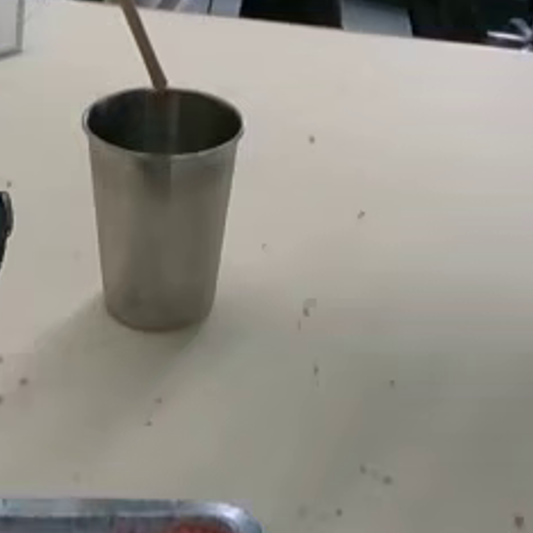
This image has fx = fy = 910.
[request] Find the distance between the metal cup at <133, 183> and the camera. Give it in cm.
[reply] 32.5 cm
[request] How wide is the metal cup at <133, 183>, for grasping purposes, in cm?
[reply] 4.9 cm
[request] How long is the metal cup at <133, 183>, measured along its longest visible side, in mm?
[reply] 95 mm
